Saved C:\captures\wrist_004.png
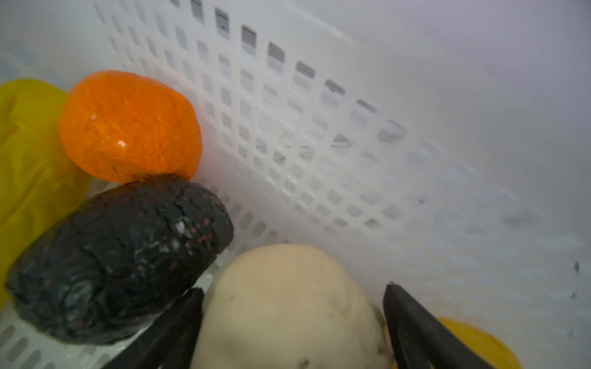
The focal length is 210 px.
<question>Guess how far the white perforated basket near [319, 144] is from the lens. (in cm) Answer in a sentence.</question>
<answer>The distance between the lens and the white perforated basket near [319, 144] is 8.1 cm.</answer>
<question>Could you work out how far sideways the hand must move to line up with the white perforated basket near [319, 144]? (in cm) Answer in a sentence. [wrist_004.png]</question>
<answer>The off-center distance of the white perforated basket near [319, 144] from the gripper centerline is 1.2 cm right.</answer>
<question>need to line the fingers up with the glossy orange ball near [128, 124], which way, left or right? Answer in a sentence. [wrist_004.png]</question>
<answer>To grasp the glossy orange ball near [128, 124], the jaws have to slide left.</answer>
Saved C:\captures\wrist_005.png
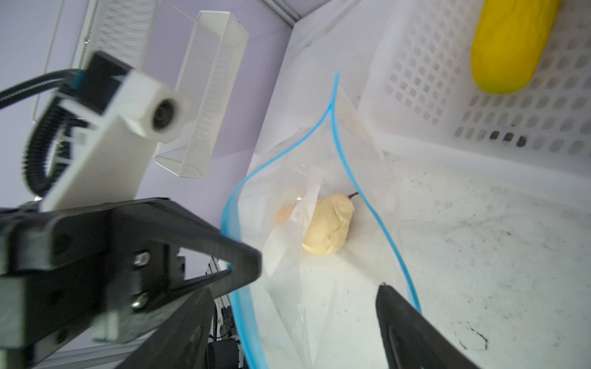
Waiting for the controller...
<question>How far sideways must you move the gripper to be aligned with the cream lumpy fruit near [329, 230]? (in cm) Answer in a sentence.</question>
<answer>The lateral offset of the cream lumpy fruit near [329, 230] from the gripper fingertips is 5.0 cm right.</answer>
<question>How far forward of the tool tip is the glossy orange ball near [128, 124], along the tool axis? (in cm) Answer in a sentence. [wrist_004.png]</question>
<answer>The gripper's remaining advance to be level with the glossy orange ball near [128, 124] is 2.6 cm.</answer>
